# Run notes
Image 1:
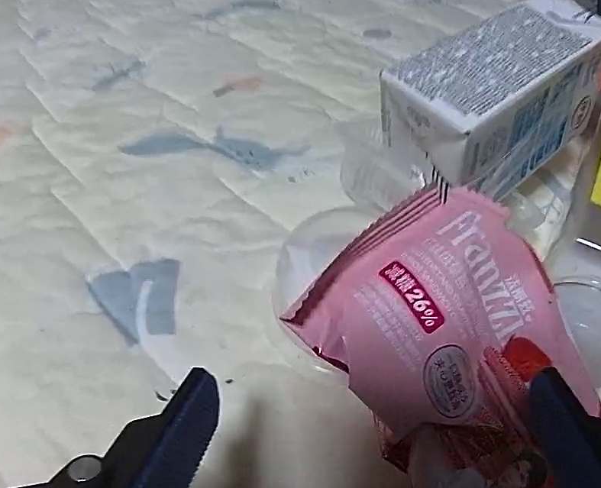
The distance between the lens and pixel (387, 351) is 11.6 centimetres.
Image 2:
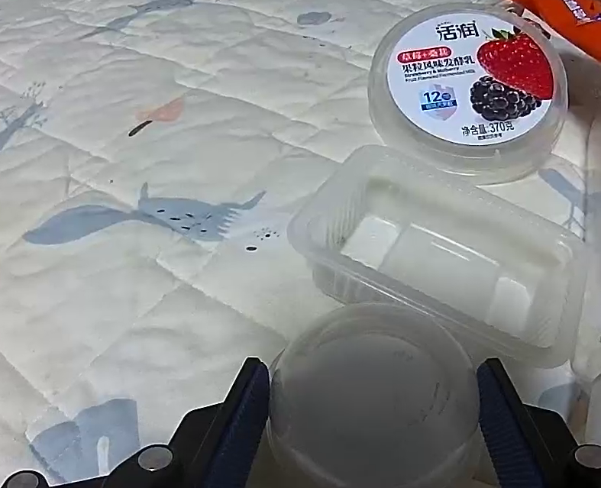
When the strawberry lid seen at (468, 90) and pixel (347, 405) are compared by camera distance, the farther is the strawberry lid seen at (468, 90).
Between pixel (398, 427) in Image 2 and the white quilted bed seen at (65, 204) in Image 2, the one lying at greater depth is the white quilted bed seen at (65, 204) in Image 2.
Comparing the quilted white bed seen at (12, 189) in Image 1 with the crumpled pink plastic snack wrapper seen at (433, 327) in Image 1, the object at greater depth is the quilted white bed.
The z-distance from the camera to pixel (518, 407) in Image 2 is 8.8 centimetres.
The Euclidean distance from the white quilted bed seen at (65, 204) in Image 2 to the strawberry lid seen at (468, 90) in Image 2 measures 18.2 centimetres.
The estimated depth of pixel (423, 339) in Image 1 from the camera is 11.7 centimetres.
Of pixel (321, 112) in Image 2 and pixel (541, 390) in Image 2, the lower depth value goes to pixel (541, 390) in Image 2.
